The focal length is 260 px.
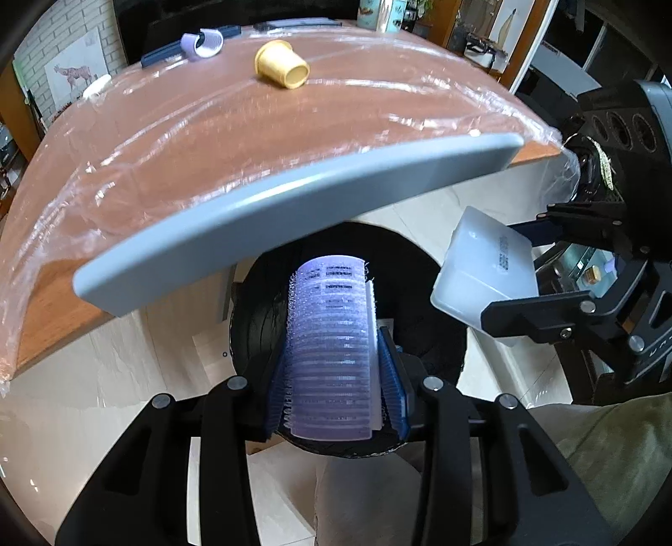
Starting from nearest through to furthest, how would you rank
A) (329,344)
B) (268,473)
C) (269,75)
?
(329,344) < (269,75) < (268,473)

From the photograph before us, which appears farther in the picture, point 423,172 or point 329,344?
point 423,172

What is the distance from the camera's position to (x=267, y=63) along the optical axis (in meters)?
0.145

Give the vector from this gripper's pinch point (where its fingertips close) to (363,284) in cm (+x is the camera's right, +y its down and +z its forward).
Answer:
(1.2, -3.1, -3.3)

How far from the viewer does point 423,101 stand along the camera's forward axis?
0.565 feet

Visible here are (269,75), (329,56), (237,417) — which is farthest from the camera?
(329,56)

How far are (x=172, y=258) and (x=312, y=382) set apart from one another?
71mm

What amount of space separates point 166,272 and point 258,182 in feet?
0.178

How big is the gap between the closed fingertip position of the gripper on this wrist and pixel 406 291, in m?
0.185

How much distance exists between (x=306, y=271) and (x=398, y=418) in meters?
0.063

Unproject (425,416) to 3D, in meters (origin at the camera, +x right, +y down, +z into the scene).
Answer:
(0.027, 0.042, 0.066)

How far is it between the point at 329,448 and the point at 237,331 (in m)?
0.130

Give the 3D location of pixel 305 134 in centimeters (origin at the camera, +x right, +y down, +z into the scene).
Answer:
(-1.7, -8.3, 13.6)

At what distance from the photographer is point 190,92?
0.158 metres

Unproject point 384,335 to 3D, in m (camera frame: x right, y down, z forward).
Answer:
(0.019, 0.023, 0.093)

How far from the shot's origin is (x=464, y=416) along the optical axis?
0.191 ft

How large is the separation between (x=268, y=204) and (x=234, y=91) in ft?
0.477

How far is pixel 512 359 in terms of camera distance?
2.862 feet

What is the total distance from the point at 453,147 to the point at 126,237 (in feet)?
0.588

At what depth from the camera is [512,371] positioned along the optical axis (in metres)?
0.852

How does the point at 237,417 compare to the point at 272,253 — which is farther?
the point at 272,253

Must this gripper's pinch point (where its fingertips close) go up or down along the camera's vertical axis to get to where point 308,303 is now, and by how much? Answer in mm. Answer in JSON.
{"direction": "up", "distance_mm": 25}

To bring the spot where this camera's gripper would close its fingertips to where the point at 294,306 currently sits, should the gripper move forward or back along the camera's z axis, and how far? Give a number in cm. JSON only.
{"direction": "back", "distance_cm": 3.5}

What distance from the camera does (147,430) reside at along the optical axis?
4.9 centimetres

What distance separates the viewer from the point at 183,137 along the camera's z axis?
0.129m

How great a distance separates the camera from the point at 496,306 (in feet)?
0.297
